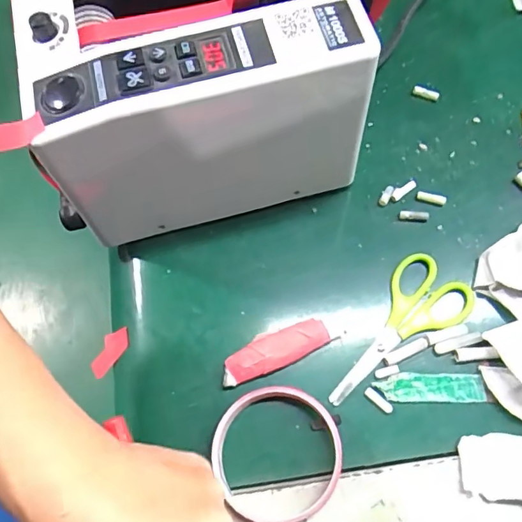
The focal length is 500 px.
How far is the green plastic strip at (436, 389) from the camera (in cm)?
35.1
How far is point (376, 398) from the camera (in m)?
0.346
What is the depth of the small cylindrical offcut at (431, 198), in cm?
40.3
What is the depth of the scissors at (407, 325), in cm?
36.6
